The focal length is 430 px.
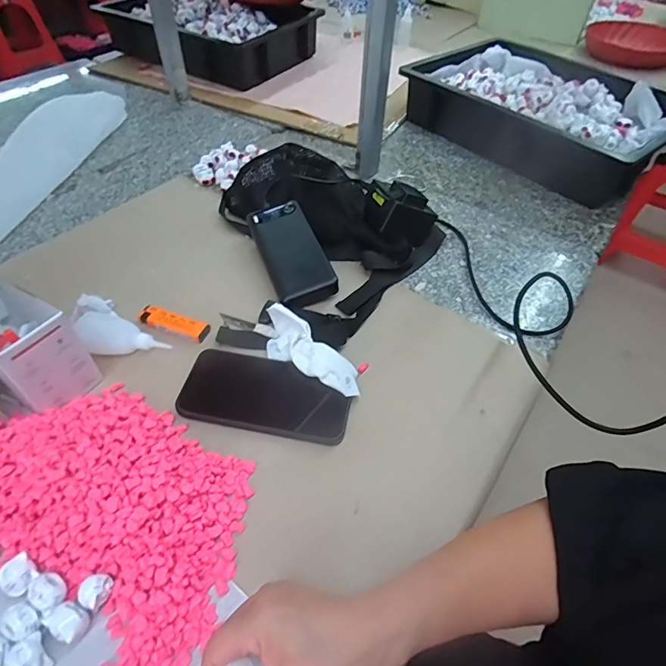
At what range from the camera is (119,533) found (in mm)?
315

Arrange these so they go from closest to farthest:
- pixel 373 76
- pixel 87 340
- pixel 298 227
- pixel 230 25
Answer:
pixel 87 340 → pixel 298 227 → pixel 373 76 → pixel 230 25

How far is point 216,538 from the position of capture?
13.25 inches

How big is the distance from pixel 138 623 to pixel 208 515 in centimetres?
8.1

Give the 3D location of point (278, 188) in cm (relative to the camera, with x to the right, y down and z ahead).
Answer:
(-7.6, -20.1, 59.3)

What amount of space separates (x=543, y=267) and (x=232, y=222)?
432 millimetres

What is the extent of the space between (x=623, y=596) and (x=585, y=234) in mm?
528

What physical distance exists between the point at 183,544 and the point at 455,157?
0.743 metres

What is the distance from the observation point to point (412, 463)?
39.7cm

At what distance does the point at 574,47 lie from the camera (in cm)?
122.0

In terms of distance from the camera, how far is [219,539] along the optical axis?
1.105ft

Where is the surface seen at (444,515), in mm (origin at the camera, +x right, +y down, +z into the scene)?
(96, 157, 366)

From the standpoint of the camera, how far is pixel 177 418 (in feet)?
1.337

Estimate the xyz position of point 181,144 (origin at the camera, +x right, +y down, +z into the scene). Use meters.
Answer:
(-0.274, -0.340, 0.772)

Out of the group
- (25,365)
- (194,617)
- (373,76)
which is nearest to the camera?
(194,617)

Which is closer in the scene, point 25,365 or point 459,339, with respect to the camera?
point 25,365

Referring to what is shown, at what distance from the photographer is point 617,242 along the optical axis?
1.641 m

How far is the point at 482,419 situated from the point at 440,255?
0.251m

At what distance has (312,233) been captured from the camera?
0.537 metres

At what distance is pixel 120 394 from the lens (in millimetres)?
410

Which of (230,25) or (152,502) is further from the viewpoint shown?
(230,25)

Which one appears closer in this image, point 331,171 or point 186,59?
point 331,171

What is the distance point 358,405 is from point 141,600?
234 millimetres
